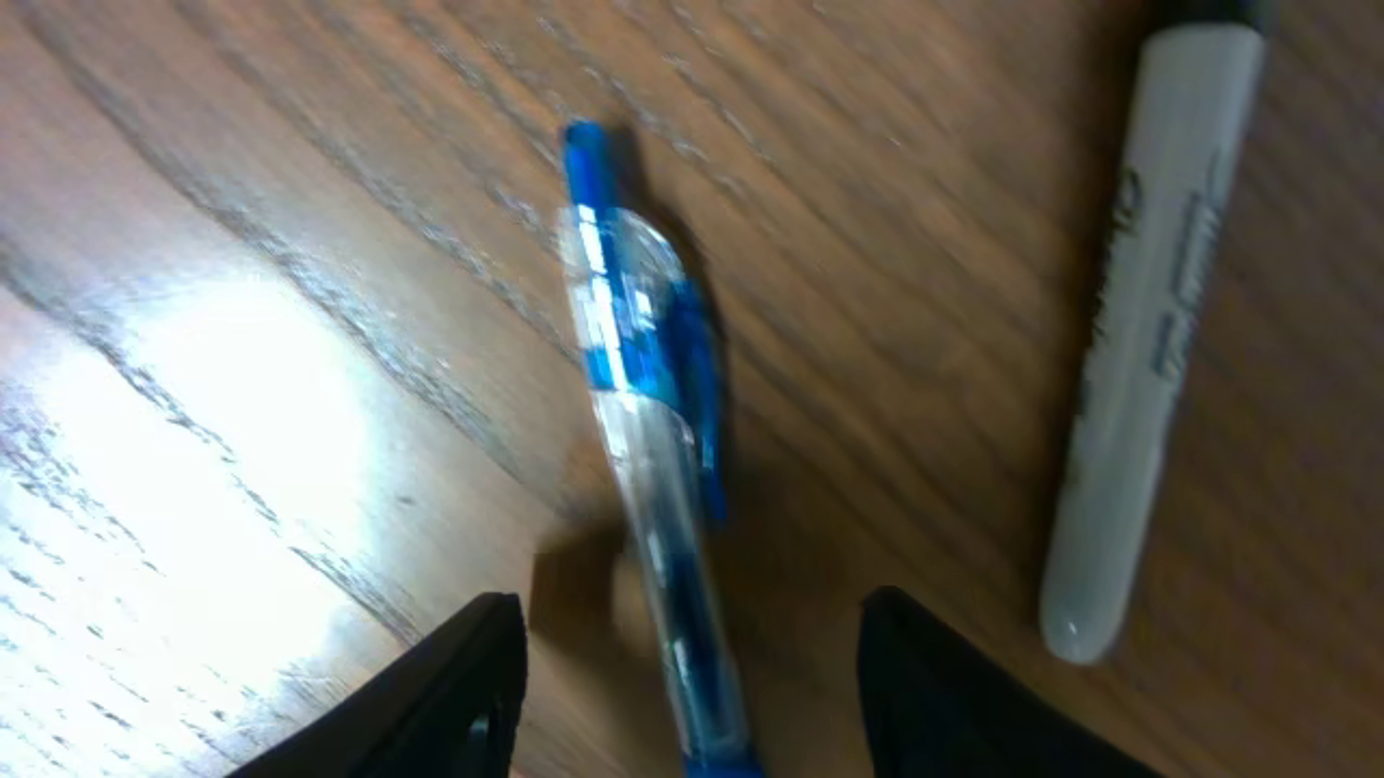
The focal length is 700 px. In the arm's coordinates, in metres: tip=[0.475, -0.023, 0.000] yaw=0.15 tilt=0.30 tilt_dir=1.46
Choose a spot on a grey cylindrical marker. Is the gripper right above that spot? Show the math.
Grey cylindrical marker: pixel (1145, 325)
Spot straight below the gripper: (682, 630)
Gap right in the picture ≈ 0.061 m
Gap up in the picture ≈ 0.043 m
Picture right, in the arm's axes = (cos(yaw), sin(yaw)) = (cos(0.15), sin(0.15)) = (0.989, 0.149)
Picture up, in the arm's axes = (-sin(yaw), cos(yaw)) = (-0.149, 0.989)
Move = gap right × picture right + gap up × picture up = 0.061 × (0.989, 0.149) + 0.043 × (-0.149, 0.989) = (0.054, 0.052) m
Goal = tip + move = (0.475, -0.023) + (0.054, 0.052) = (0.529, 0.029) m
Length of the move = √(0.054² + 0.052²) = 0.075 m
Lined up (within 0.02 m)? 0.075 ≥ 0.02, so no
